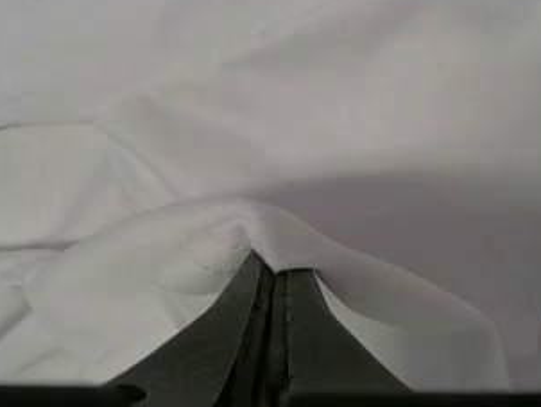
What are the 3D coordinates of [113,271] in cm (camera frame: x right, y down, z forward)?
(-6.0, 2.6, 27.3)

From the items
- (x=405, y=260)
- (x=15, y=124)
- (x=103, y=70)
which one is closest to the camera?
(x=405, y=260)

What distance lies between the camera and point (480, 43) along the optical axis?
0.21 meters

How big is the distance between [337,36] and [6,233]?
0.578 feet

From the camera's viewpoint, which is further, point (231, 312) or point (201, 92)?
point (201, 92)

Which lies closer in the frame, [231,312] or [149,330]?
[231,312]

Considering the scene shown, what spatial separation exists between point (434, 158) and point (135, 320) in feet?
0.44

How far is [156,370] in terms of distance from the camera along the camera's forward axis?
0.09 meters

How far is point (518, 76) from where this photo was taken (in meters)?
0.21

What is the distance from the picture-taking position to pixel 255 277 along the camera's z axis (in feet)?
0.41

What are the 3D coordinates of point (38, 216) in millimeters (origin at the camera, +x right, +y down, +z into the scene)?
(-98, 5, 303)

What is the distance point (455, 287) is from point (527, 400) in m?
0.21

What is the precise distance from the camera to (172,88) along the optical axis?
258 millimetres

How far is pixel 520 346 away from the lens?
0.23m

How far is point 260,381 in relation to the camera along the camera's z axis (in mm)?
88

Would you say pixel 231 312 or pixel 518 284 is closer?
pixel 231 312

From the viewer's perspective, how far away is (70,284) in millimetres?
290

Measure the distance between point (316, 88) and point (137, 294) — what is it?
0.345ft

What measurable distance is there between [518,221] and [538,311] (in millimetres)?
31

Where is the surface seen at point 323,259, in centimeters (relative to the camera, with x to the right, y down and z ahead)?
(1.2, 1.2, 15.7)

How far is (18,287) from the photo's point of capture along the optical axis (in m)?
0.32

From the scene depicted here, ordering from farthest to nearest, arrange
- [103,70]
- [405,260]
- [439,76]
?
1. [103,70]
2. [405,260]
3. [439,76]

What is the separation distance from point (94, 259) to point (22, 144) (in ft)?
0.19
